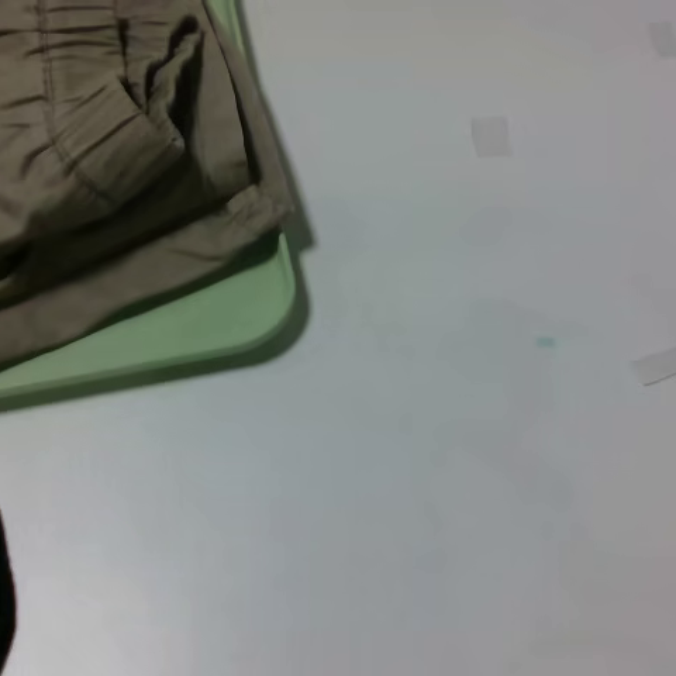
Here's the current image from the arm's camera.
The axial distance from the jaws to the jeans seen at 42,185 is 29.4 cm.
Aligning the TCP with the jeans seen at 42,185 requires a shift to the left.
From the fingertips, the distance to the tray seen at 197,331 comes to 29.7 cm.
